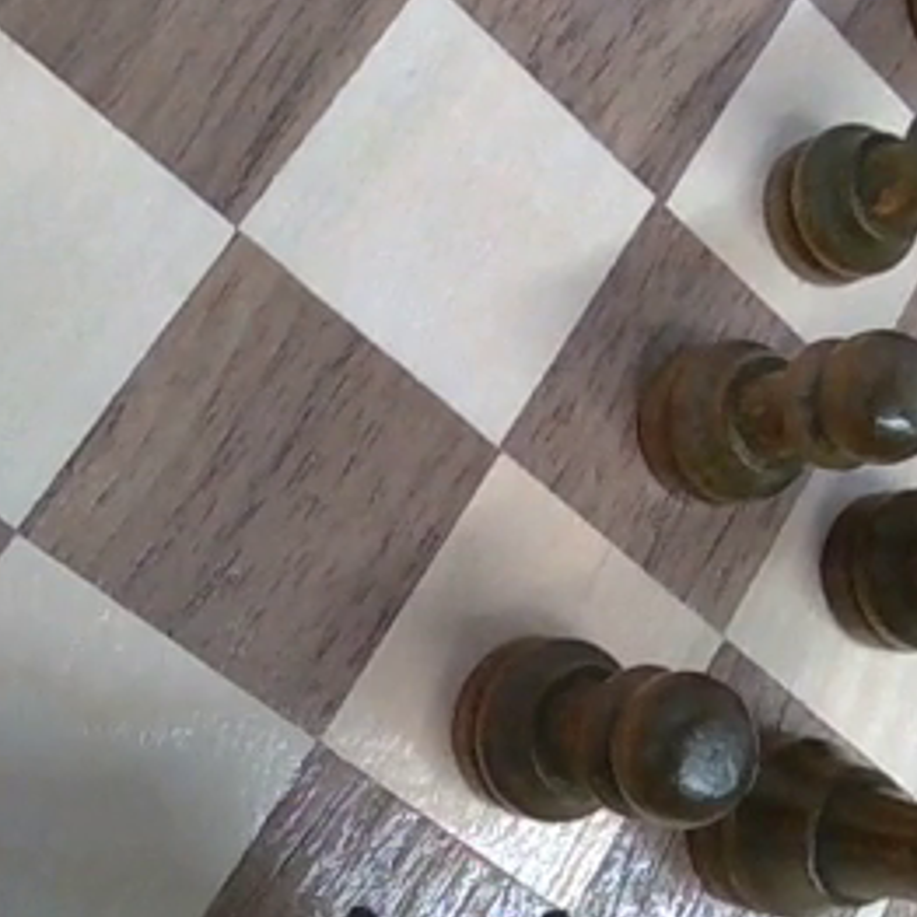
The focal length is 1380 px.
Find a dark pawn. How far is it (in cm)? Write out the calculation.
Pixel: (568, 736)
Endpoints: (598, 805), (614, 663)
Span in the image = √((614 − 598)² + (805 − 663)²) = 143 px
True span ≈ 1.1 cm
Distance from the camera = focal length × true span ÷ span in the image = 1380 × 1.1 ÷ 143 = 10.6 cm
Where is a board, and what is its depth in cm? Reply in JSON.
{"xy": [124, 365], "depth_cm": 10.8}
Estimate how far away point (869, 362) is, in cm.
11.0
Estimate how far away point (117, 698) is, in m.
0.107
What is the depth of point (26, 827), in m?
0.103
